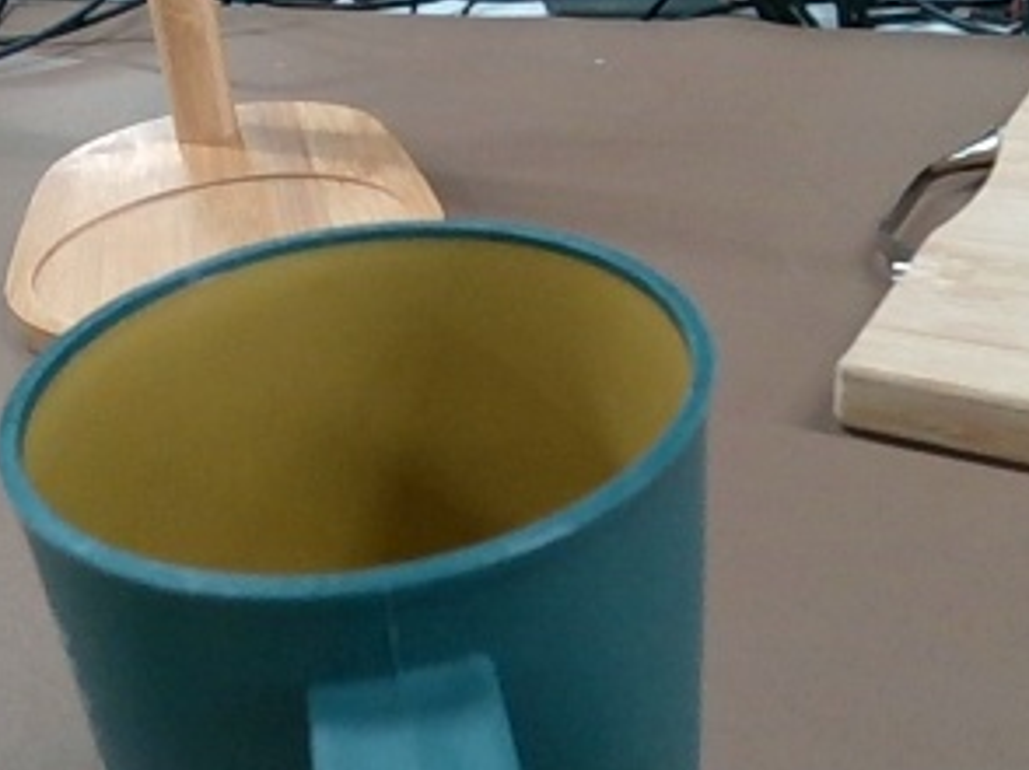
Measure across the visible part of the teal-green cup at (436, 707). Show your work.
Physical size ≈ 7.1 cm
Edges: (86, 695), (698, 717)
Size in pixels = √((698 − 86)² + (717 − 695)²) = 612 px
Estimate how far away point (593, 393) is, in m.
0.183
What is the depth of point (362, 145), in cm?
49.0
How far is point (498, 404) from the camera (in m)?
0.195
